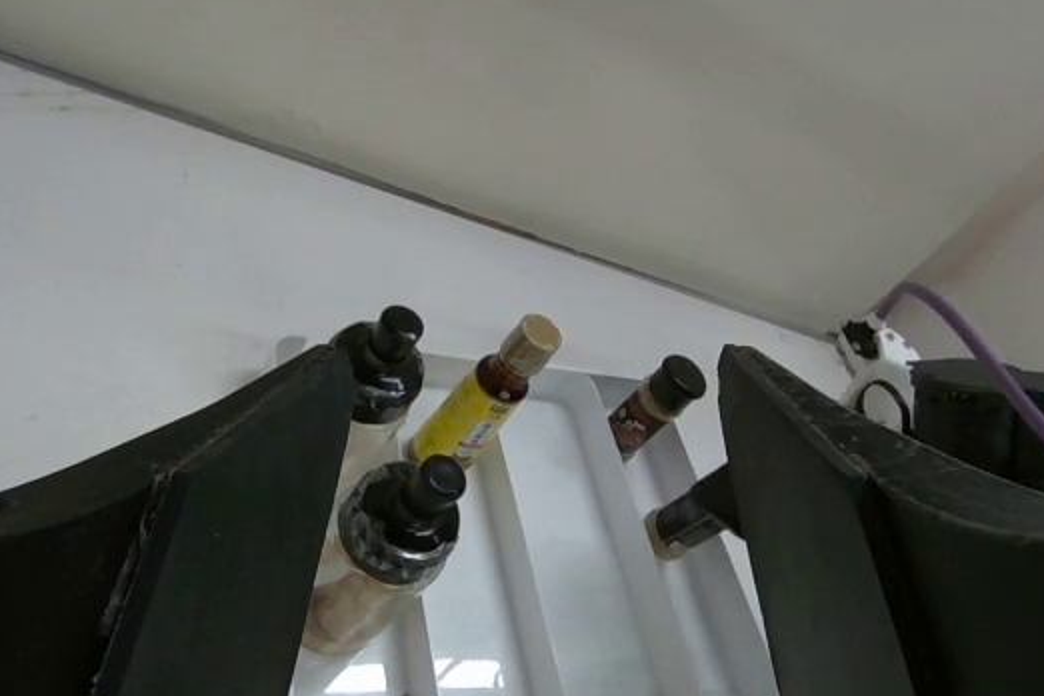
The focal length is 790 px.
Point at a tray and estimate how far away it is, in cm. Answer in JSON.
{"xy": [551, 633], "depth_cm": 50.8}
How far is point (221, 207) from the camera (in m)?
0.601
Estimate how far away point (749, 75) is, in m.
0.751
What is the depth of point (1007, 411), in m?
0.368
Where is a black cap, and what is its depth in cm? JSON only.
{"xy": [675, 385], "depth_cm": 59.4}
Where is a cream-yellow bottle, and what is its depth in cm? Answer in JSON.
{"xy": [489, 395], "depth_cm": 48.1}
